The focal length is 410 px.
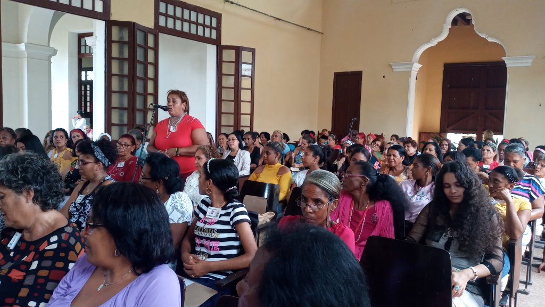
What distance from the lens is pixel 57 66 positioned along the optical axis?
10492 millimetres

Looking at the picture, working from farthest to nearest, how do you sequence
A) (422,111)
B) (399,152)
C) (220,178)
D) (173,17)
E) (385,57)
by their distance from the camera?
(422,111)
(385,57)
(173,17)
(399,152)
(220,178)

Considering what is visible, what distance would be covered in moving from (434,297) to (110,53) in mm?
5898

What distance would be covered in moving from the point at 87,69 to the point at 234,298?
10.1 meters

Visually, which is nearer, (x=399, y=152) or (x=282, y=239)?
(x=282, y=239)

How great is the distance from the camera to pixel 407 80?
1020 centimetres

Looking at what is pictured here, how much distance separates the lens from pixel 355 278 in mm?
814

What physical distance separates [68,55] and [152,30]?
4369mm

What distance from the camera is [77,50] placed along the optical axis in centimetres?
1019

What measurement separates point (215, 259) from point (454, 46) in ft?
39.8

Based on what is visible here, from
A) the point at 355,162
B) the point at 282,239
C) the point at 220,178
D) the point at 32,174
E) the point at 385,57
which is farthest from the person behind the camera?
the point at 385,57

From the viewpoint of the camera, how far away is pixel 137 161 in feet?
12.0

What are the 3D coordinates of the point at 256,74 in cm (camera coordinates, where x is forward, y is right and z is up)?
(966, -38, 183)

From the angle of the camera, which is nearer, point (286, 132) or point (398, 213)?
point (398, 213)

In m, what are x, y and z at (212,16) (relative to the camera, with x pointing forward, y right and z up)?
(8.25, -1.19, 2.73)

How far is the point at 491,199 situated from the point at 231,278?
1.56 metres

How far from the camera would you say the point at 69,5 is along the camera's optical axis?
5664 mm

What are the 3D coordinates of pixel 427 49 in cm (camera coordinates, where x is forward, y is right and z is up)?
(1254, 469, 313)

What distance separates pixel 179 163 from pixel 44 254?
1996 millimetres

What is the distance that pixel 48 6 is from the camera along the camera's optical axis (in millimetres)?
5379

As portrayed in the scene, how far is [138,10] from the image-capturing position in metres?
6.84

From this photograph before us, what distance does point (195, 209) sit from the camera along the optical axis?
2393 mm

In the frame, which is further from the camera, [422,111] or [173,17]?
[422,111]
